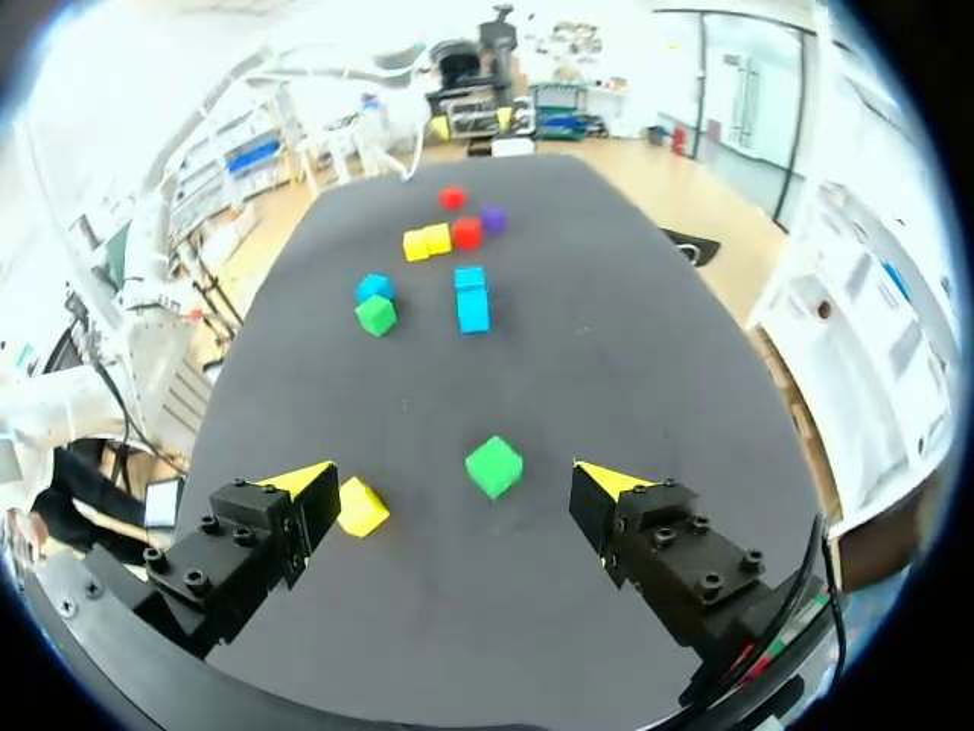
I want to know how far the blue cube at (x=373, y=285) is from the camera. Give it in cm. It's roughly 36.0cm from the lens.
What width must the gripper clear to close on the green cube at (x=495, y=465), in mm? About 34mm.
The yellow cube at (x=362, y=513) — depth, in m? Approximately 0.196m.
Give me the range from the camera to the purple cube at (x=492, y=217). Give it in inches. It's about 17.3in away.
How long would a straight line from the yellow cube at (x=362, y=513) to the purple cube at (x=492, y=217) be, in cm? I'd say 41.0cm.
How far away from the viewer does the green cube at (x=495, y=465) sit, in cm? That's 21.4cm.
